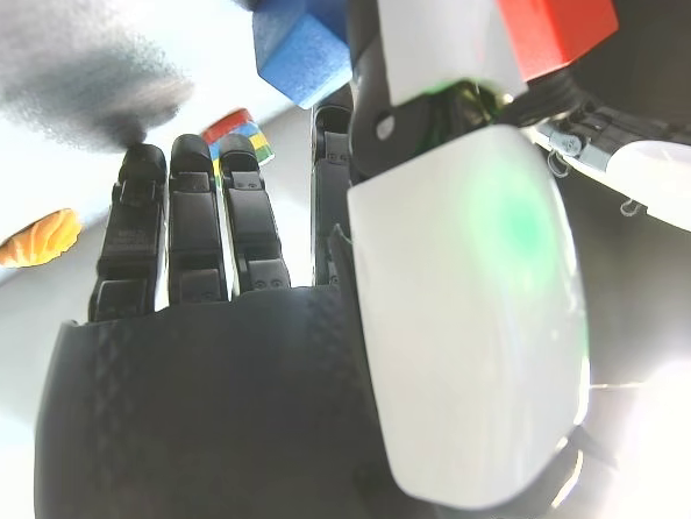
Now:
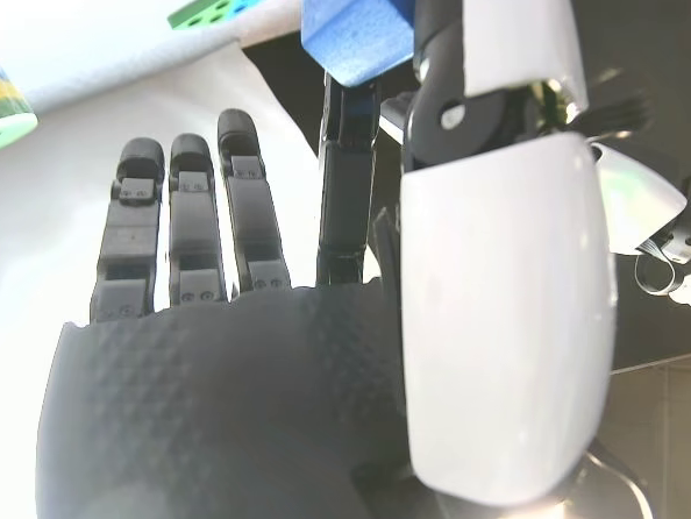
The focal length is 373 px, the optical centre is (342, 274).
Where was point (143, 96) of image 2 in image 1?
[303, 124]
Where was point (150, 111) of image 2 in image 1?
[309, 136]
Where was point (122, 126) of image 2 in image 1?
[289, 150]
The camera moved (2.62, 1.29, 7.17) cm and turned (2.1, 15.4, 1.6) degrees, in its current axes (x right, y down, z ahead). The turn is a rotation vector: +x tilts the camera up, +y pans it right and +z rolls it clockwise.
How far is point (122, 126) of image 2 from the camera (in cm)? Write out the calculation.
Match in image 1: (289, 150)
Lens distortion: too large to triangulate
Depth by eye ≈ 35.0 cm
